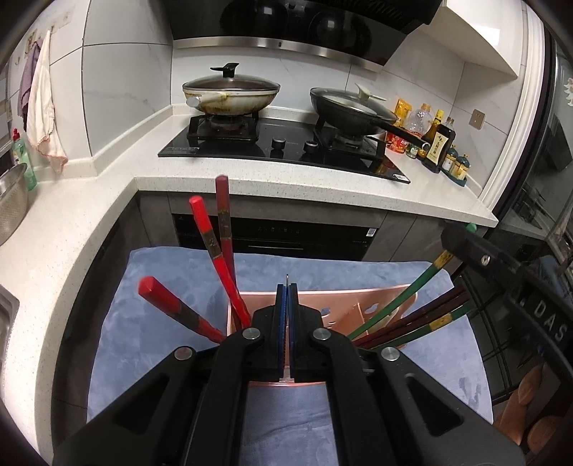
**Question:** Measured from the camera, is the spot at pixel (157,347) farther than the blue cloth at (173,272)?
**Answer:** No.

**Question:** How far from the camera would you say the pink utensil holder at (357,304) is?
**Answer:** Around 21.3 cm.

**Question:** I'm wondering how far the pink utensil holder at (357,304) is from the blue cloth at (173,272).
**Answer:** Around 29.5 cm.

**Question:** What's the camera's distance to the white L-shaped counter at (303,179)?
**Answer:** Around 51.4 cm.

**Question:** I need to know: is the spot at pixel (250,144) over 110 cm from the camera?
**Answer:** No.

